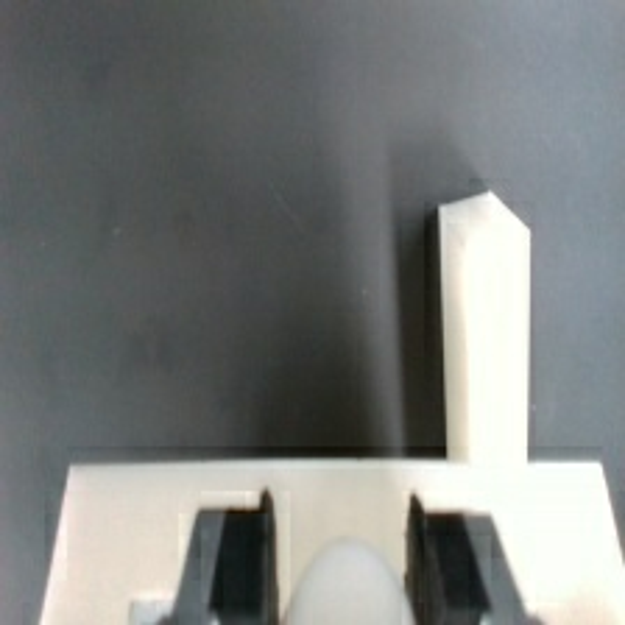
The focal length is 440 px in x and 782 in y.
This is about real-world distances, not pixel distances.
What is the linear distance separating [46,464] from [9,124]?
0.08 metres

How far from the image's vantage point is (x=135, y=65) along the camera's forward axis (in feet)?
0.51

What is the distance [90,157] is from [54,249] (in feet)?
0.09

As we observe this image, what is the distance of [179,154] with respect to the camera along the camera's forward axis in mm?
163

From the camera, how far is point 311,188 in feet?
0.55

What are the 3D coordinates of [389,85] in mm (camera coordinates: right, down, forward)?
(27, -46, 162)

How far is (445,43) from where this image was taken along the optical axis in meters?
0.16

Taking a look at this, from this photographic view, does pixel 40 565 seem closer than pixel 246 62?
No

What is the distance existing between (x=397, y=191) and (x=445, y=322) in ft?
0.12

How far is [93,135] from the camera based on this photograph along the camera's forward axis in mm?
160

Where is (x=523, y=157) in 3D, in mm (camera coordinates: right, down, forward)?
(79, -32, 170)

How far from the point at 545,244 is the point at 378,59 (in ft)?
0.26

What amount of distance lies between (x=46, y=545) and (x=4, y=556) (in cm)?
2.0

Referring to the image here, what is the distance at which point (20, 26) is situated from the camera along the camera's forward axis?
0.15 meters

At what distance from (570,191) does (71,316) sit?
19.8 centimetres

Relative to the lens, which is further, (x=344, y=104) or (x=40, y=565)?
(x=40, y=565)

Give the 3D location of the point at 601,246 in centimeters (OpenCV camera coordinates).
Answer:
(11.5, -1.4, 17.9)

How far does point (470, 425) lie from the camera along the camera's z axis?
0.16m

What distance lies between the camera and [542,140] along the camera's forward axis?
6.65 inches

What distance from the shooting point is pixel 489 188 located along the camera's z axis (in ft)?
0.56

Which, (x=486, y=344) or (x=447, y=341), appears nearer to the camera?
(x=486, y=344)
